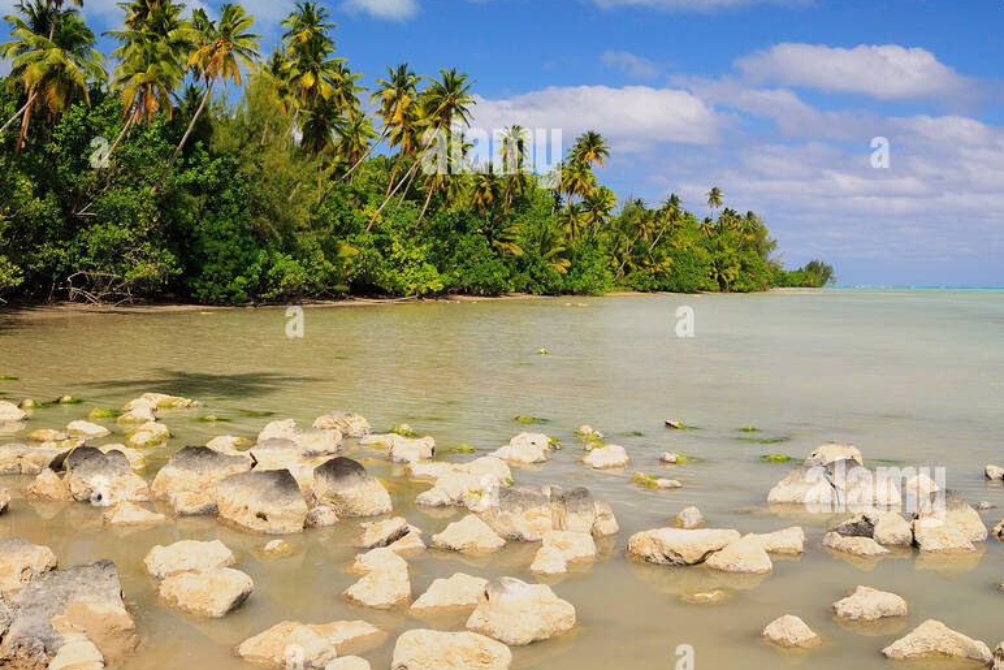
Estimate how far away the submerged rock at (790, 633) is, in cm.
576.6
